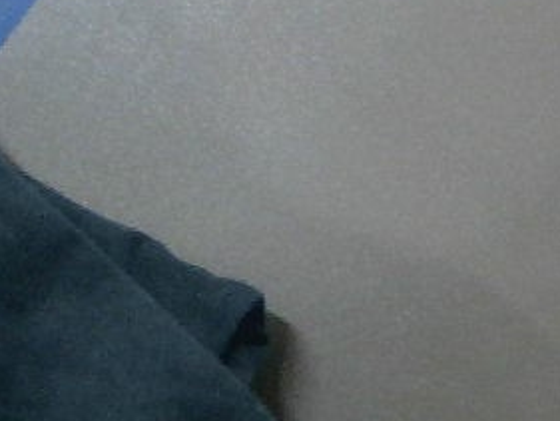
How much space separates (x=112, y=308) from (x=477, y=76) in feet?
0.304

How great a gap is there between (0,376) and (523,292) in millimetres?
108

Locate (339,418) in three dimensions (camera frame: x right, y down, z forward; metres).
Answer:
(0.012, 0.043, 0.192)

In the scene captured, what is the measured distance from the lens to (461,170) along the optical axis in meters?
0.198

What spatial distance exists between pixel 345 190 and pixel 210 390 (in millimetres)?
53

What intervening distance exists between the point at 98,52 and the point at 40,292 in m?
0.062

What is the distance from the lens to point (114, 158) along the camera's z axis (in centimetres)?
21.1

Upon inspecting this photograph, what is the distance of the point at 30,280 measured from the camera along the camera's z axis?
187mm

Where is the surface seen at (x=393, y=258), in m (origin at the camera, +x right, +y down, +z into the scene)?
(0.024, 0.010, 0.197)

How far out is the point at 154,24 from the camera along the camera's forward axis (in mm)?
216

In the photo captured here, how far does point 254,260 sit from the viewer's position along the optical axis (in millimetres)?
201

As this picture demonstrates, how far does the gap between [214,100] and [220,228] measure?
3.0 centimetres

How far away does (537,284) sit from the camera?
192mm

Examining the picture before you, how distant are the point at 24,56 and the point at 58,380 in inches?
3.16

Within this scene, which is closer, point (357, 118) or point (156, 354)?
point (156, 354)

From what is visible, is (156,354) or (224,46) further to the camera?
(224,46)

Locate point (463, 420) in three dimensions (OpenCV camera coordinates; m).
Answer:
(0.038, 0.043, 0.188)

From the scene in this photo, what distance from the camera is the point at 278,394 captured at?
7.66 inches

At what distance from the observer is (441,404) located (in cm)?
18.9

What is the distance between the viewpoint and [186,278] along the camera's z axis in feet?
0.625
